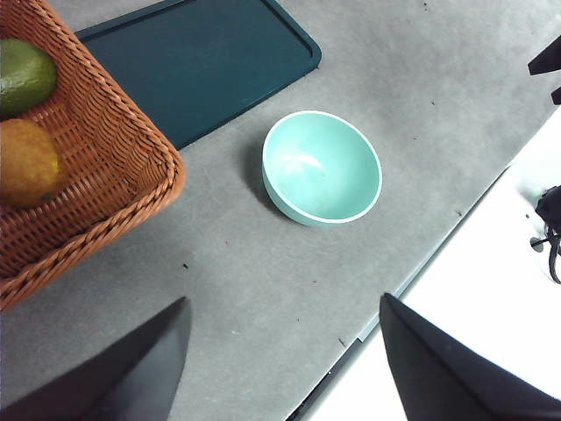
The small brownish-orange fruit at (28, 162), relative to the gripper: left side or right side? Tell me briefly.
Going by the photo, left.

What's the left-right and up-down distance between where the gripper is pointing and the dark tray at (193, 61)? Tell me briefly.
The offset is 10.5cm left and 7.1cm up.

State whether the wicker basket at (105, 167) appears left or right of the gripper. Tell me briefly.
Pretty sure it's left.

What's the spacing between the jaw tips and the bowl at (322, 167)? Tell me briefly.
32.4cm, roughly.

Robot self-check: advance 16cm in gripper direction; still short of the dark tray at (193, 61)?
yep

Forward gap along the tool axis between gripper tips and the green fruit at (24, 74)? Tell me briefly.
23.4cm along the approach axis.

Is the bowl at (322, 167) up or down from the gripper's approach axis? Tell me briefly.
You'd move down.

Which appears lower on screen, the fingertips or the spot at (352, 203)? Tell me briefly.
In the frame, the fingertips appear lower than the spot at (352, 203).

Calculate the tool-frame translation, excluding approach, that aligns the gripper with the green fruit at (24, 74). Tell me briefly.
Move 21.2cm left and 6.1cm up.

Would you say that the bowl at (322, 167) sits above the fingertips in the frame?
Yep.

